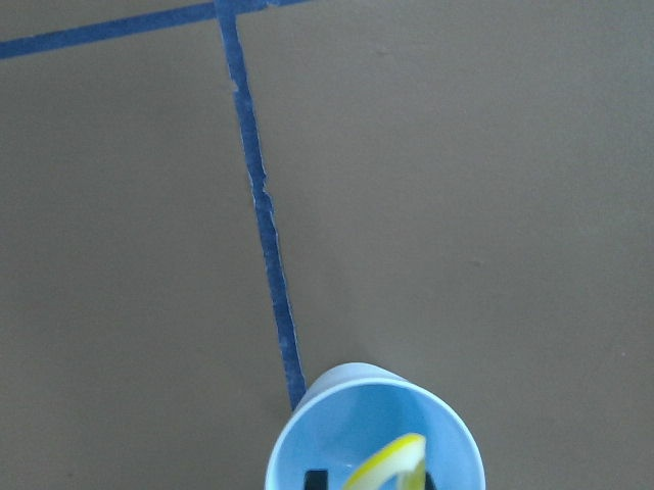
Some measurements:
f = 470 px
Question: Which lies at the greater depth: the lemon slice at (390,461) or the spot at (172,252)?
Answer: The spot at (172,252).

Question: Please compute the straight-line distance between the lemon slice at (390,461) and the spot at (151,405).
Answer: 15 cm.

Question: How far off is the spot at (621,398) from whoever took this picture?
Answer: 25 cm.

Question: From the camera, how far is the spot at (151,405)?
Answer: 25 cm.

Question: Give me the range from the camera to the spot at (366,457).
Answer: 24 cm.

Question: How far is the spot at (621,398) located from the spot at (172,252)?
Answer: 25 cm.

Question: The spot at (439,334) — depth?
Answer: 25 cm.

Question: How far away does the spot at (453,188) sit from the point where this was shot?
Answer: 26 cm.

